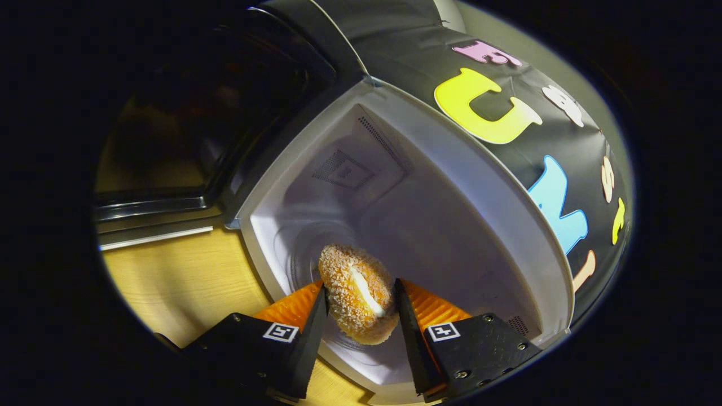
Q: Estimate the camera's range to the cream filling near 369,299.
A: 106 millimeters.
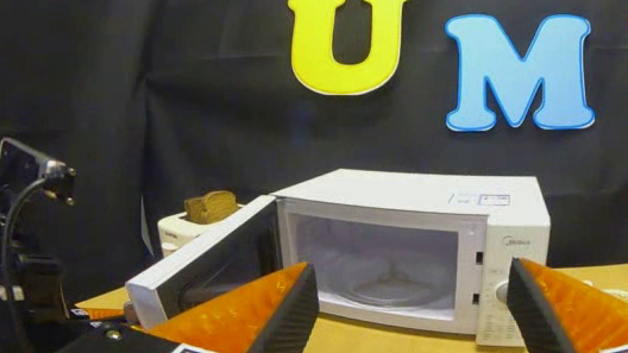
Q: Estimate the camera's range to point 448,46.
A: 777 millimeters.
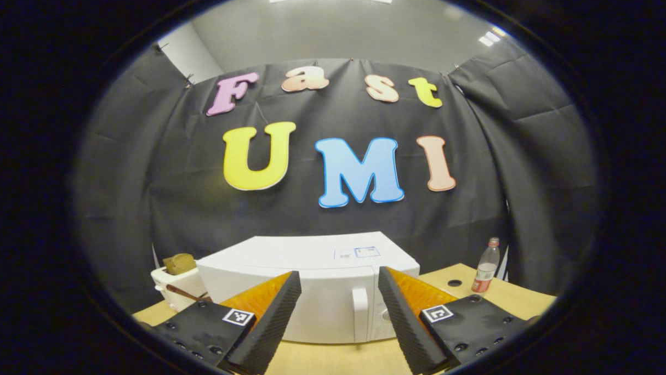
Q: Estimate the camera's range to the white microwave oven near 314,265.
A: 273 millimeters.
